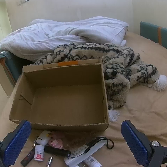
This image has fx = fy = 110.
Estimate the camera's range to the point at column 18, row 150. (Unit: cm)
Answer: 6.7
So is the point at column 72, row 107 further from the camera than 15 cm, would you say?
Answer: Yes
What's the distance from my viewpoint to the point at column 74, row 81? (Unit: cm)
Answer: 38.9
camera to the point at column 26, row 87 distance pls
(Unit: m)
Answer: 0.355
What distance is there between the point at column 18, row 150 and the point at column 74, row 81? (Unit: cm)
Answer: 32.9
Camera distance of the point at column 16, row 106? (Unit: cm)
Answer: 29.2
